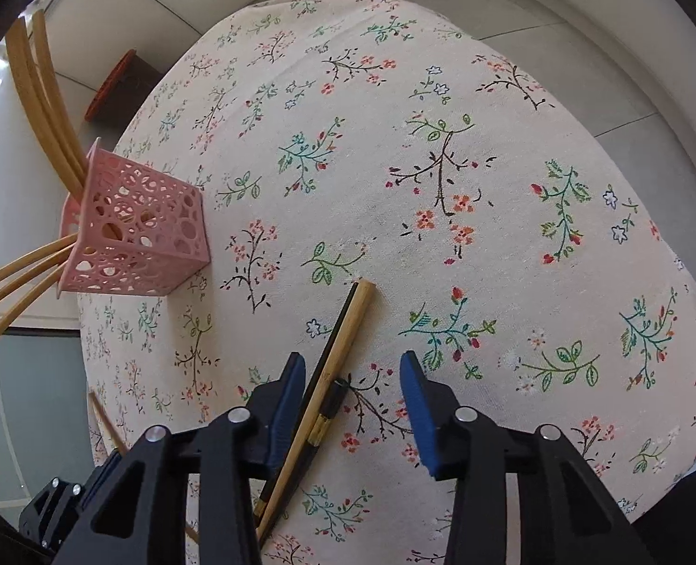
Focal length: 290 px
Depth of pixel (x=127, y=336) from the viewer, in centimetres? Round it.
Pixel (x=127, y=336) sits about 23 centimetres away.
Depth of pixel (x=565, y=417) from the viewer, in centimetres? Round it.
Approximately 10 centimetres.
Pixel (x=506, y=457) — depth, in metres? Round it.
It's about 0.06 metres away.
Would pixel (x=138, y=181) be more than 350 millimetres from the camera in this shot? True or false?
false
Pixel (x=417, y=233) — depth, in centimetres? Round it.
Close to 14 centimetres.
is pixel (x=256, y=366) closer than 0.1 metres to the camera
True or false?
false
